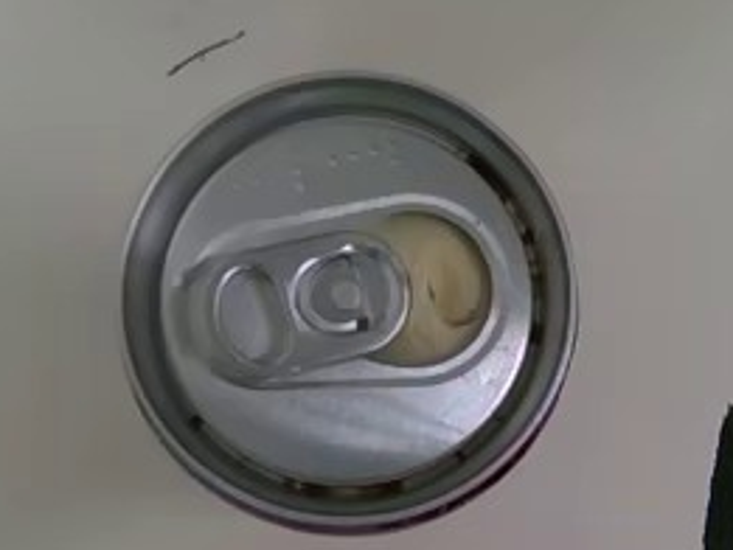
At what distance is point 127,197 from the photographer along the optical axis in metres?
0.29

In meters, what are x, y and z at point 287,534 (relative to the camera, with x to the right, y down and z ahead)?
(-0.020, 0.065, 0.273)

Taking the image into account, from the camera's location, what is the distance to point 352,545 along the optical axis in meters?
0.27

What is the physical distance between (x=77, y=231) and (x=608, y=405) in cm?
14.5

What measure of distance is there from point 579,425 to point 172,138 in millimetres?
130

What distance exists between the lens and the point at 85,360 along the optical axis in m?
0.28

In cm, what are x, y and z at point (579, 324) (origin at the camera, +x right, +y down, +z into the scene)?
(5.6, 1.3, 28.4)

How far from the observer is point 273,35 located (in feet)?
0.98

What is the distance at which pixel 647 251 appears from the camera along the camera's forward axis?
0.947 feet

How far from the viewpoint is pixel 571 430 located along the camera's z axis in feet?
0.92

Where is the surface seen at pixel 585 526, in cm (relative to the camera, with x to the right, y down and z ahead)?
(5.6, 6.4, 27.4)

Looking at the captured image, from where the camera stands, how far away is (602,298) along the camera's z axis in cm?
28.6

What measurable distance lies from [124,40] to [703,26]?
0.16 metres

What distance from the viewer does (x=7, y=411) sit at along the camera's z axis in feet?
0.92

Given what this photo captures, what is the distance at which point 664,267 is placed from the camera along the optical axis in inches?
11.33
